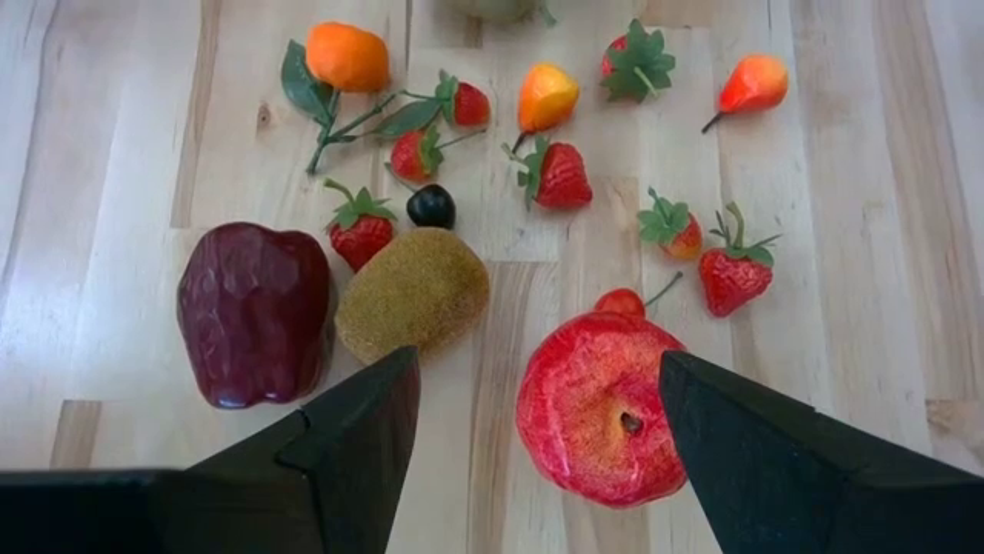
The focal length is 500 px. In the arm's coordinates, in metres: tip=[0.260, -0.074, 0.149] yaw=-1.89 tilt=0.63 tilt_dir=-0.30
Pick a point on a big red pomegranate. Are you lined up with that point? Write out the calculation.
Big red pomegranate: pixel (598, 408)
Going straight down, the gripper lands at: (527, 393)
Gap right in the picture ≈ 0.025 m
Gap up in the picture ≈ -0.006 m
Picture right, in the arm's axes = (cos(yaw), sin(yaw)) = (cos(-1.89), sin(-1.89)) = (-0.314, -0.949)
Picture up, in the arm's axes = (-sin(yaw), cos(yaw)) = (0.949, -0.314)
Move = gap right * picture right + gap up * picture up = 0.025 * (-0.314, -0.949) + (-0.006) * (0.949, -0.314) = (-0.014, -0.022) m
Target = tip + move = (0.260, -0.074) + (-0.014, -0.022) = (0.246, -0.096) m
Distance to move = sqrt((-0.014)^2 + (-0.022)^2) = 0.026 m
Lined up (within 0.02 m)? 0.026 >= 0.02, so no
